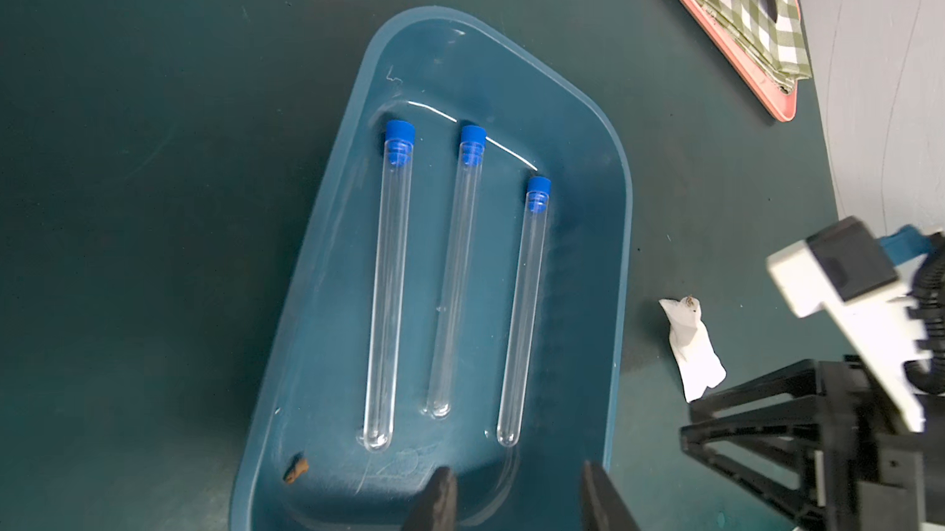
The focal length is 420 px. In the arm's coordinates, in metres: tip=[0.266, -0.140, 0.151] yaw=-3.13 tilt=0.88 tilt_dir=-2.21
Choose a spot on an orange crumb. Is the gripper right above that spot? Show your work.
Orange crumb: at (297, 469)
Spot straight below the gripper: (353, 418)
Error right in the image ~ -0.023 m
Error up in the image ~ -0.018 m
Image right, in the arm's axes = (cos(yaw), sin(yaw)) = (cos(-3.13), sin(-3.13)) = (-1.000, -0.012)
Image up, in the arm's axes = (-sin(yaw), cos(yaw)) = (0.012, -1.000)
Move = error right * image right + error up * image up = -0.023 * (-1.000, -0.012) + (-0.018) * (0.012, -1.000) = (0.023, 0.018) m
Target = tip + move = (0.266, -0.140) + (0.023, 0.018) = (0.289, -0.122) m
Length of the move = sqrt(0.023**2 + 0.018**2) = 0.029 m
Lined up (within 0.02 m)? 0.029 >= 0.02, so no
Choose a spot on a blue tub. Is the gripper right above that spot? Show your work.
Blue tub: at (618, 260)
Spot straight below the gripper: (353, 418)
Error right in the image ~ 0.125 m
Error up in the image ~ 0.077 m
Image right, in the arm's axes = (cos(yaw), sin(yaw)) = (cos(-3.13), sin(-3.13)) = (-1.000, -0.012)
Image up, in the arm's axes = (-sin(yaw), cos(yaw)) = (0.012, -1.000)
Move = error right * image right + error up * image up = 0.125 * (-1.000, -0.012) + 0.077 * (0.012, -1.000) = (-0.124, -0.079) m
Target = tip + move = (0.266, -0.140) + (-0.124, -0.079) = (0.142, -0.219) m
Length of the move = sqrt((-0.124)**2 + (-0.079)**2) = 0.147 m
Lined up (within 0.02 m)? 0.147 >= 0.02, so no
